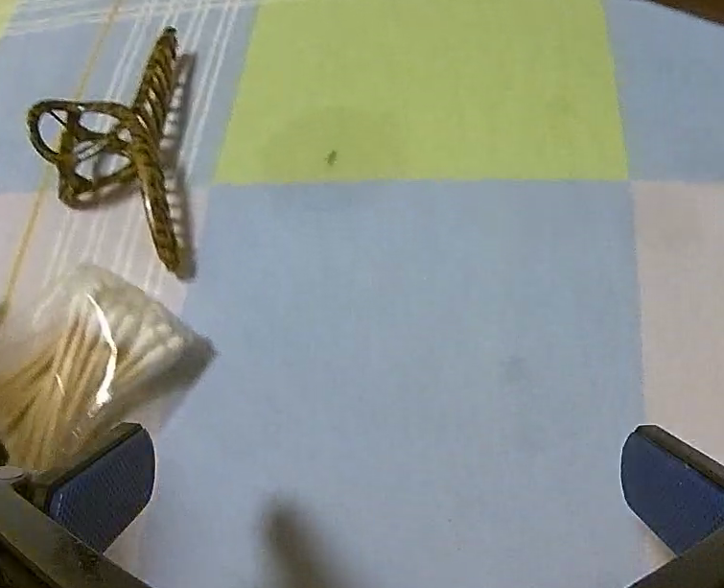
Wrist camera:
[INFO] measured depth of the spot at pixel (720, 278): 21.3 cm
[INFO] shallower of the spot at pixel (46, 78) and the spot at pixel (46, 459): the spot at pixel (46, 459)
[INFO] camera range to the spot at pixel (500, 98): 25.6 cm
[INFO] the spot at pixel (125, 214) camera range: 25.8 cm
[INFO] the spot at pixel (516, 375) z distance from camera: 21.1 cm
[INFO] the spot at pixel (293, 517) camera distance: 20.3 cm
